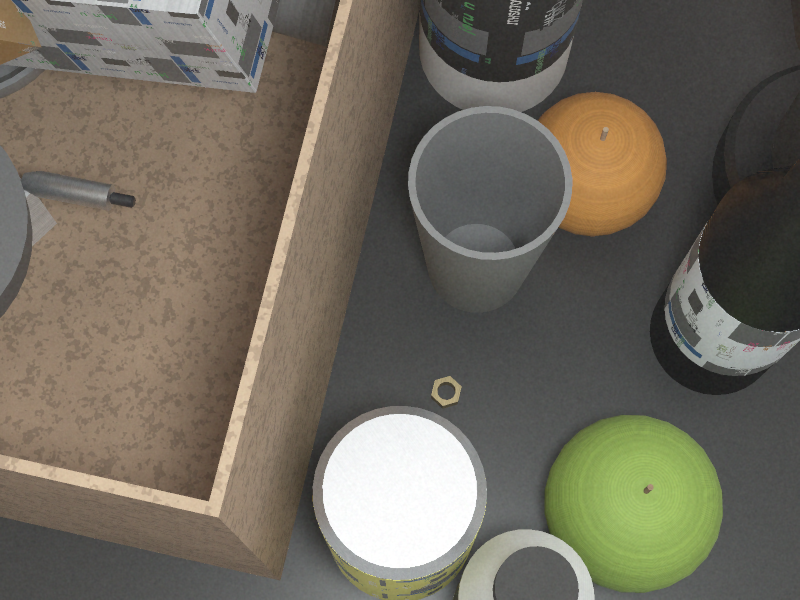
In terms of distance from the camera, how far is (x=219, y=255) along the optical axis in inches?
26.54

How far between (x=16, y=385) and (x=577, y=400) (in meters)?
0.264

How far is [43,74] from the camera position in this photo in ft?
2.301

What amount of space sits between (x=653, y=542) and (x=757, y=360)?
90mm

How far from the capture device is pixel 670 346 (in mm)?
632

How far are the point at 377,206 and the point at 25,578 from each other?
240 mm

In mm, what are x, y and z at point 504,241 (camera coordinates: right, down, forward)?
(51, -28, 675)

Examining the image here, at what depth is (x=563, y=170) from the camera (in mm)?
568

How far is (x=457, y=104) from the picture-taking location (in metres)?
0.696

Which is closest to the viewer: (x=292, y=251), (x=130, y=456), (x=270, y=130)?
(x=292, y=251)

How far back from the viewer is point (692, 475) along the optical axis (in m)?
0.581

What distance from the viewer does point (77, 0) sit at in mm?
529

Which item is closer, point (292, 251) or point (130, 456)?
point (292, 251)

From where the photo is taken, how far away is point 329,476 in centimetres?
52.4

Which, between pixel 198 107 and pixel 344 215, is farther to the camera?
pixel 198 107

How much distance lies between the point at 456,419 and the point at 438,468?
13.0cm

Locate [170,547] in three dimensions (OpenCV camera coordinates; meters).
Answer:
(-0.097, 0.104, 0.588)
